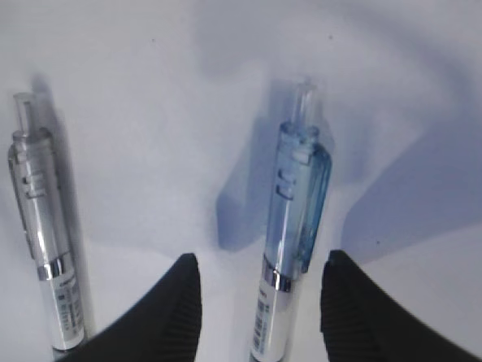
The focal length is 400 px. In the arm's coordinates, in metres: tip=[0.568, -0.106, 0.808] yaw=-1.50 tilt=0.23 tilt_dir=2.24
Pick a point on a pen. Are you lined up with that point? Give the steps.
Pen: at (31, 150)
Going straight down, the gripper lands at: (259, 256)
Gap right in the image ≈ -0.068 m
Gap up in the image ≈ 0.030 m
Image right, in the arm's axes = (cos(yaw), sin(yaw)) = (cos(-1.50), sin(-1.50)) = (0.071, -0.997)
Image up, in the arm's axes = (-sin(yaw), cos(yaw)) = (0.997, 0.071)
Move = gap right × image right + gap up × image up = -0.068 × (0.071, -0.997) + 0.030 × (0.997, 0.071) = (0.025, 0.070) m
New position = tip + move = (0.568, -0.106) + (0.025, 0.070) = (0.593, -0.036) m
Length of the move = √(0.025² + 0.070²) = 0.074 m
Lined up (within 0.02 m)? 0.074 ≥ 0.02, so no
